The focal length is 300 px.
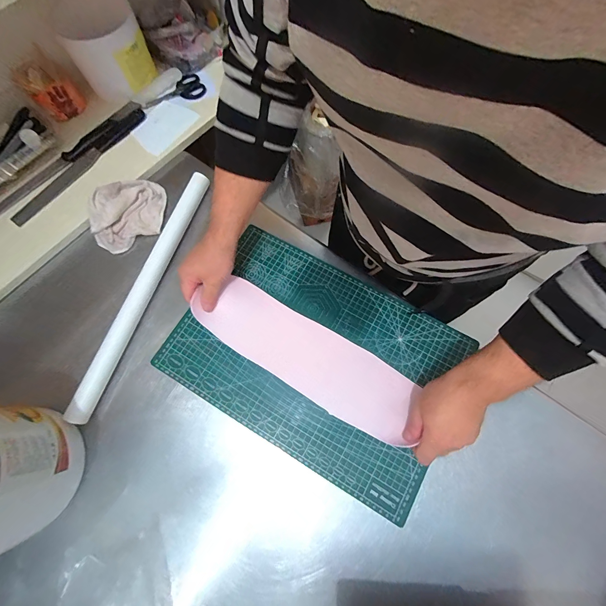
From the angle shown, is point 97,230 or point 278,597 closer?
point 278,597

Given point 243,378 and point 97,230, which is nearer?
point 243,378

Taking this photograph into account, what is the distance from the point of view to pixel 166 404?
1.542ft

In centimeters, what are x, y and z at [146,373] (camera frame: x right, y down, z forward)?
(-25.4, 11.4, 48.5)

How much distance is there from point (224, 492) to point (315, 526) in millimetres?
139

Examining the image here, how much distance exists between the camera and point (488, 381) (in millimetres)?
346

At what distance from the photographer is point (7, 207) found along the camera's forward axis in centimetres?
56.2

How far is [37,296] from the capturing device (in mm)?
552

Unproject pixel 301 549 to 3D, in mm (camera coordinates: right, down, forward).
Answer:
(-2, 338, 411)

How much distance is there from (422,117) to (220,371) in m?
0.42

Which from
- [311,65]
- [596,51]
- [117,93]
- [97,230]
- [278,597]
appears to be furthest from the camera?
[117,93]

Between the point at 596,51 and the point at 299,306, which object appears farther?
the point at 299,306

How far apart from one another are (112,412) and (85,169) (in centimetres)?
46.8

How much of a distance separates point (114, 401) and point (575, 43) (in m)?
0.60

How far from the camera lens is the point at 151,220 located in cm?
55.7

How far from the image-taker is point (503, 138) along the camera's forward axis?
18.3 centimetres

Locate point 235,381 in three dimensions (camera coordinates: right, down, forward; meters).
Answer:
(-0.107, 0.125, 0.476)

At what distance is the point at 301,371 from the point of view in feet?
1.57

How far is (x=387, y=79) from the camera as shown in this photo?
181 millimetres

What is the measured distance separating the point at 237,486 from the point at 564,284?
488 mm

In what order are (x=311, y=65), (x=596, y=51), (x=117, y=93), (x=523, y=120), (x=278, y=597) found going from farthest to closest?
(x=117, y=93)
(x=278, y=597)
(x=311, y=65)
(x=523, y=120)
(x=596, y=51)

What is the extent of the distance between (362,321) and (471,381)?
18.9 centimetres

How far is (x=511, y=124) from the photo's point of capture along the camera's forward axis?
17.7 cm
